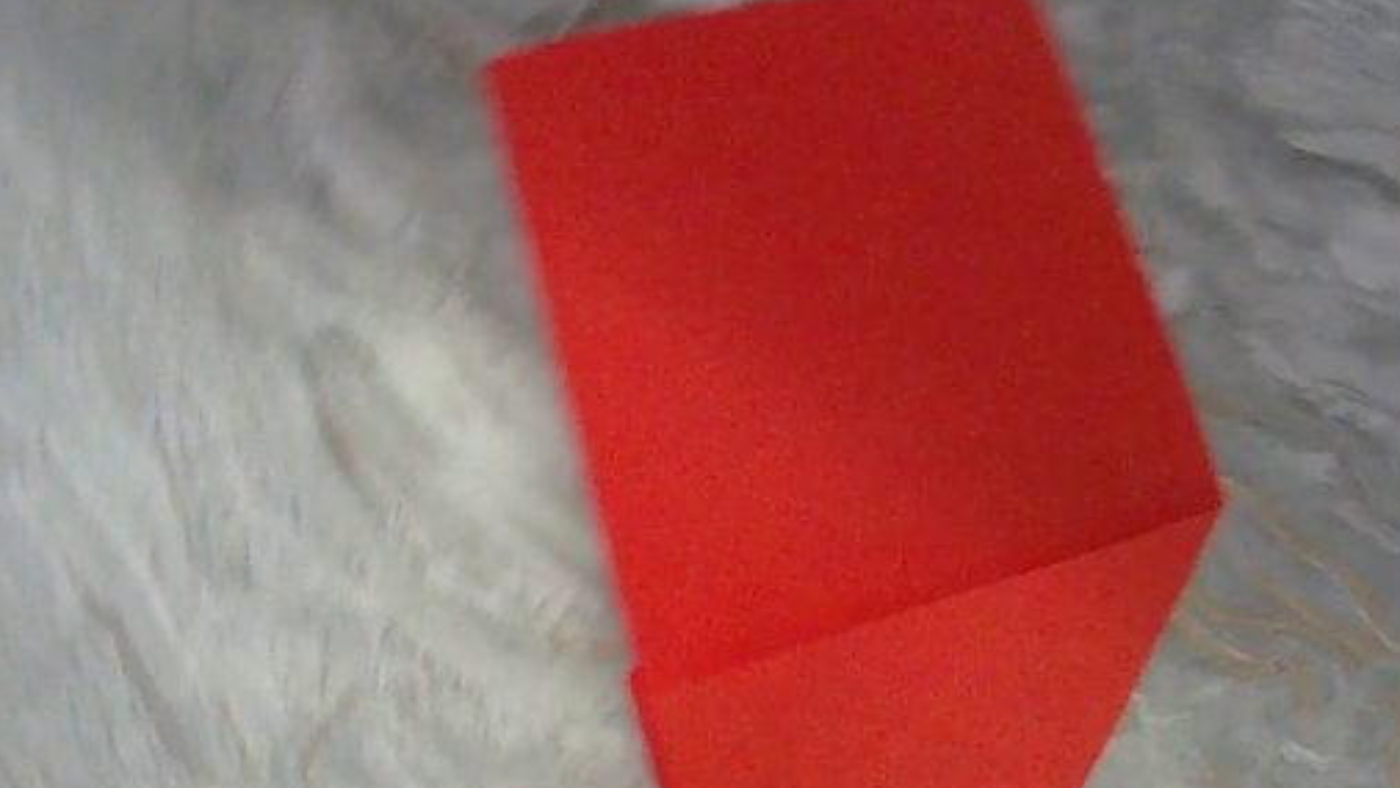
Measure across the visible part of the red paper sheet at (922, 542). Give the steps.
True size: about 9.6 cm
Edges: (629, 613), (1210, 473)
Apparent size = sqrt((1210 - 629)^2 + (613 - 473)^2) = 598 px
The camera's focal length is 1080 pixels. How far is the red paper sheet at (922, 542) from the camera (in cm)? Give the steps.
Depth = focal length * true size / apparent size = 1080 * 9.6 / 598 = 17.3 cm
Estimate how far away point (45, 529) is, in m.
0.211
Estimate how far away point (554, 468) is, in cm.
19.4
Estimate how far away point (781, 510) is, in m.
0.175
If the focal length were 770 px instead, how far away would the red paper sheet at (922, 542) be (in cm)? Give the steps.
Depth = focal length * true size / apparent size = 770 * 9.6 / 598 = 12.4 cm
